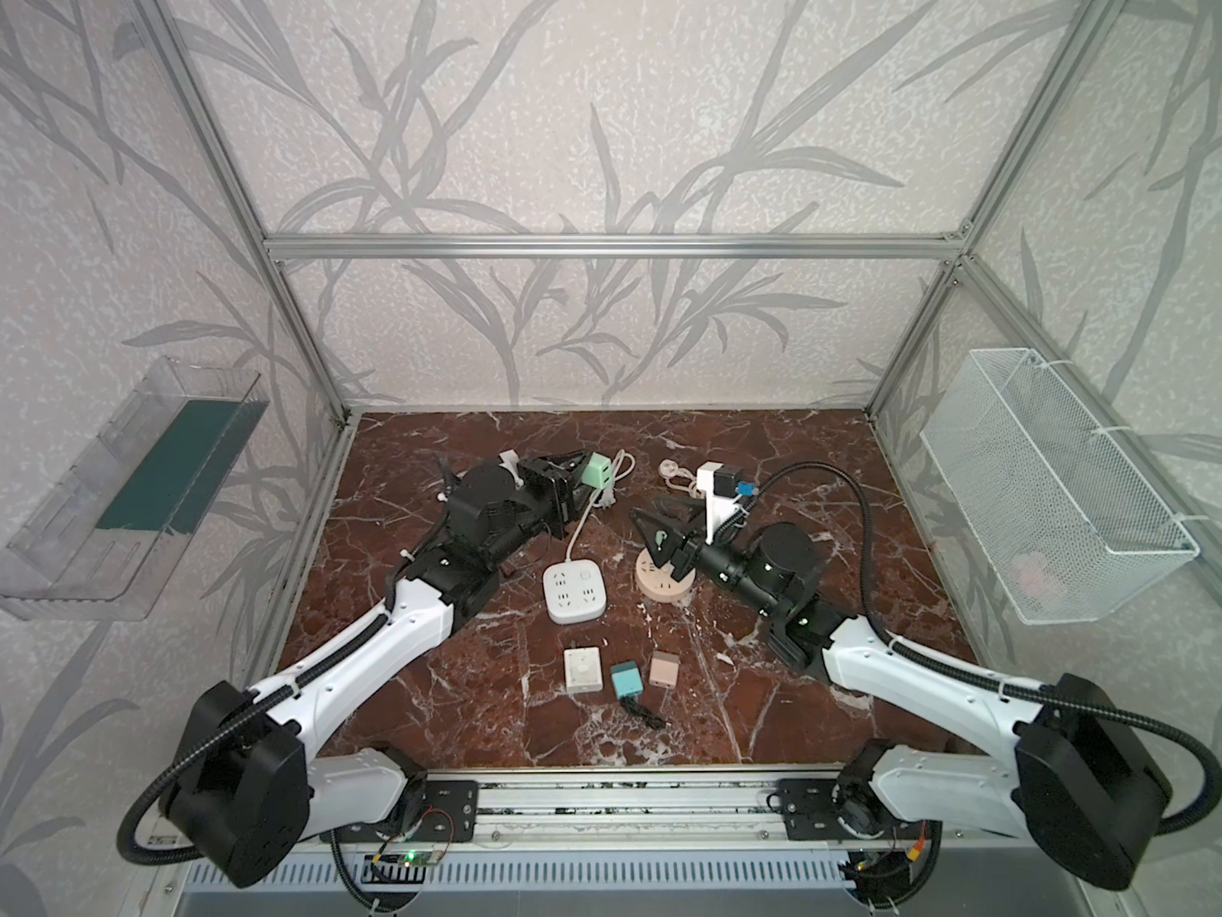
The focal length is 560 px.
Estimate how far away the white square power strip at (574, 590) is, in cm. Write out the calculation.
Edges: (544, 596), (604, 584)
True size ≈ 10.1 cm
Apparent size = √((604 − 544)² + (596 − 584)²) = 61 px
Depth = focal length × true size / apparent size = 560 × 10.1 / 61 = 92.7 cm
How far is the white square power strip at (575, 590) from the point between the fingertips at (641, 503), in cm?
26.5
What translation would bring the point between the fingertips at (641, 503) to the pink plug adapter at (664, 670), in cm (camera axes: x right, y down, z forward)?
4.7, 26.3, 11.5
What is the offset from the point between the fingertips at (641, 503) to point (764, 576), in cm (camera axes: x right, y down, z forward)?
11.7, 6.7, -13.8
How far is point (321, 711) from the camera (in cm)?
44.1
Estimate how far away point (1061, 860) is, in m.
0.441
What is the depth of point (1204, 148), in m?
0.624
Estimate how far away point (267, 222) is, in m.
0.941
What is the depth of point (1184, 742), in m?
0.401
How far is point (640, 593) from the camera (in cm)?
95.9
